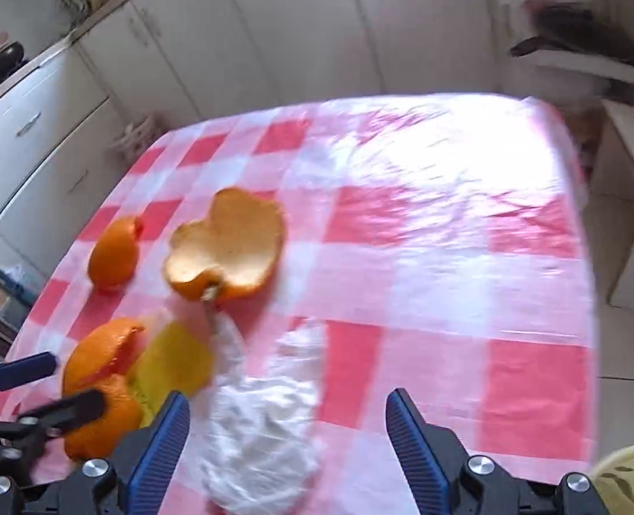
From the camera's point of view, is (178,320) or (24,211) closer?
(178,320)

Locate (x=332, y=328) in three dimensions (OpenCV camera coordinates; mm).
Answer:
(8, 36, 176)

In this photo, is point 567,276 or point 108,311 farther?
point 108,311

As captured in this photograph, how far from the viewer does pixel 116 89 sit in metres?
1.243

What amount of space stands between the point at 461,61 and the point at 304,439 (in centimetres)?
109.4

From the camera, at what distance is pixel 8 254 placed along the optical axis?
0.901 meters

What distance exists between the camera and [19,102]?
883 millimetres

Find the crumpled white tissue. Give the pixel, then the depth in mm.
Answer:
(263, 450), 132 mm

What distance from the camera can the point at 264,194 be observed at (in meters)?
0.270

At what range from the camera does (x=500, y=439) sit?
0.116 meters

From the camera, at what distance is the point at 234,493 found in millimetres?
123

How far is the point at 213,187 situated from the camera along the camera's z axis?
301 millimetres

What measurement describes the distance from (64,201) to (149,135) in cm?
43.3

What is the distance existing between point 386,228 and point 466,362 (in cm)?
9.5

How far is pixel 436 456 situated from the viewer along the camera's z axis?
7.6 centimetres

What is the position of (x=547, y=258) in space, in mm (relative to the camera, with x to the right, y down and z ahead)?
(125, -4, 163)

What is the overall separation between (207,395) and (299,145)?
0.725 ft

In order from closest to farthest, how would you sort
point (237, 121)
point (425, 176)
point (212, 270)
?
point (212, 270)
point (425, 176)
point (237, 121)
